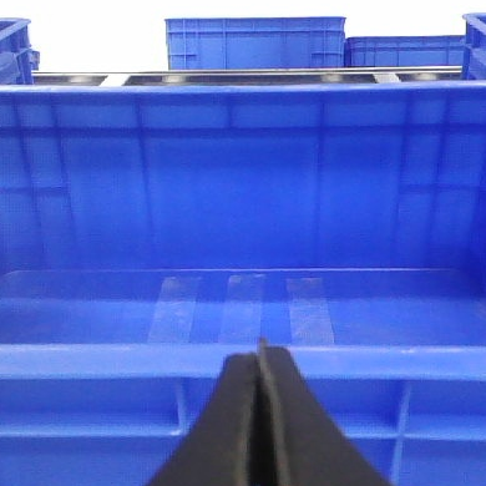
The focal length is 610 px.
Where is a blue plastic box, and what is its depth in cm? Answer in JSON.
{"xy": [288, 42], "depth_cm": 128.5}
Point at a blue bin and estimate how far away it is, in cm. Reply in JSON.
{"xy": [398, 50], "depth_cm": 149.6}
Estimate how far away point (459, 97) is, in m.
0.435
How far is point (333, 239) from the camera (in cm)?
48.8
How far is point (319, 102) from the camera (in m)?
0.440
